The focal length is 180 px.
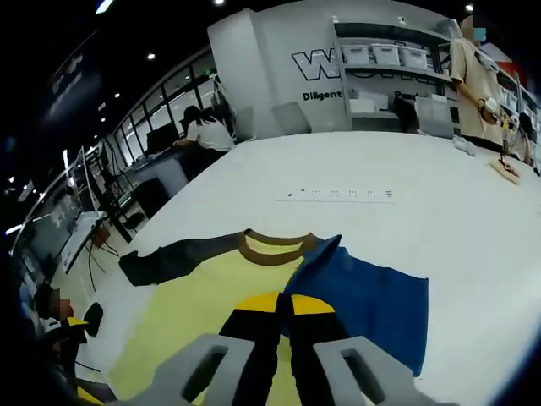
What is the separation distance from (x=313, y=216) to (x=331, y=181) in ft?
0.465

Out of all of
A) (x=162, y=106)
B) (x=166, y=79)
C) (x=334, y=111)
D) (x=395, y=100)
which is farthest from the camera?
(x=162, y=106)

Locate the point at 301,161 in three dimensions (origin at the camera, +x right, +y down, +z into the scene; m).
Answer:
(0.068, -0.168, 0.577)

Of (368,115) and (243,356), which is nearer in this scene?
(243,356)

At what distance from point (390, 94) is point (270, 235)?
2.540 m

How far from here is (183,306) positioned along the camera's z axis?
8.78 inches

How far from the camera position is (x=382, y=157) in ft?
1.629

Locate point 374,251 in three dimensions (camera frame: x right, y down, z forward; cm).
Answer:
(14.5, 6.1, 24.4)

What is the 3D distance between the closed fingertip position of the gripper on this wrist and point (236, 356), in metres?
0.085

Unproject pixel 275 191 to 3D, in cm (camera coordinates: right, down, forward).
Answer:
(-1.5, -5.3, 45.3)

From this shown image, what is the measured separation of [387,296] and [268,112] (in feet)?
6.034

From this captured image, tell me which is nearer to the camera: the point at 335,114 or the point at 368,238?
the point at 368,238

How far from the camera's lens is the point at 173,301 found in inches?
9.06

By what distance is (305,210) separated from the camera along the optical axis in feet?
1.196

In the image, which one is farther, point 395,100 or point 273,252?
point 395,100

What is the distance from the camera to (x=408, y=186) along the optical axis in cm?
34.8

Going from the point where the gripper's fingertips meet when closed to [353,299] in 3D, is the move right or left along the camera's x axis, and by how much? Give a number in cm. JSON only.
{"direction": "right", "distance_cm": 7.7}

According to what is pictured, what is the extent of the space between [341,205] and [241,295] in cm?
25.2

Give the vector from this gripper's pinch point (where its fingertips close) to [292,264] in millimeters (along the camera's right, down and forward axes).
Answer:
(6, 22, 129)

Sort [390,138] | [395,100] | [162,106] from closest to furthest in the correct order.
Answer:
[390,138] < [395,100] < [162,106]

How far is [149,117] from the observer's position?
3.203 metres

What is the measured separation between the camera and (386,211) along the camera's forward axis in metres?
0.306

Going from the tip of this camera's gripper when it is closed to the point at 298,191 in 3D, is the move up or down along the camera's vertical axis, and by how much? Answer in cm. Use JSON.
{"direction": "up", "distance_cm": 10.5}

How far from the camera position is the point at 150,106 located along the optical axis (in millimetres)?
2987

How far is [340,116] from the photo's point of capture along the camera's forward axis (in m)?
2.094

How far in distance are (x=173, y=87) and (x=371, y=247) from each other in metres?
4.387

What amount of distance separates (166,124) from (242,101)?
1.254 m
